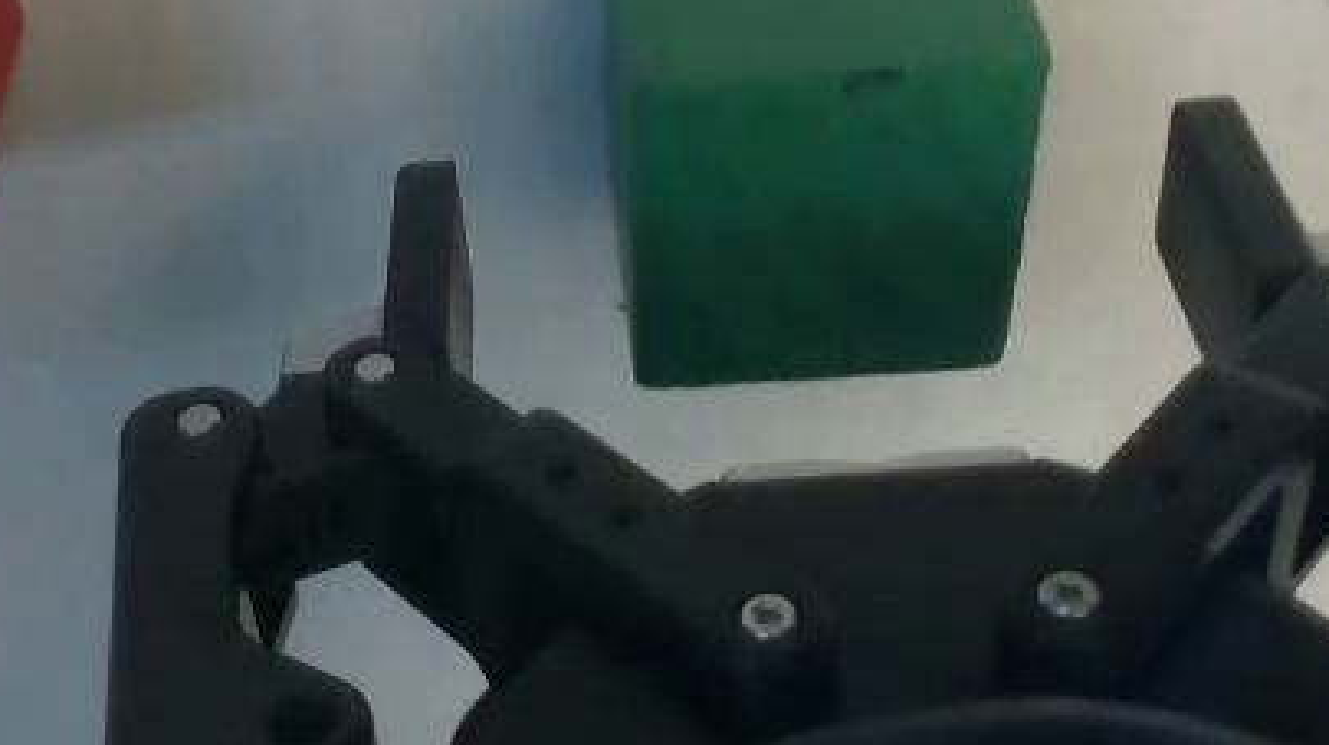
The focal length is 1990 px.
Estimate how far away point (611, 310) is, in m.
0.32
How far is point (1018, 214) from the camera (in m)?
0.24
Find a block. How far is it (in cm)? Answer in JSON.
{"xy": [818, 113], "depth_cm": 23.3}
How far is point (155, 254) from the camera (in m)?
0.31
